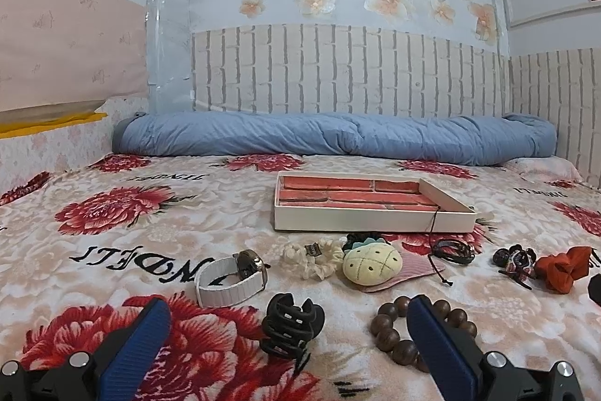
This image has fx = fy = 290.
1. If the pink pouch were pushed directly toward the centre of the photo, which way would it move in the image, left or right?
left
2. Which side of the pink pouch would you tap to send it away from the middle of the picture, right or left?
left
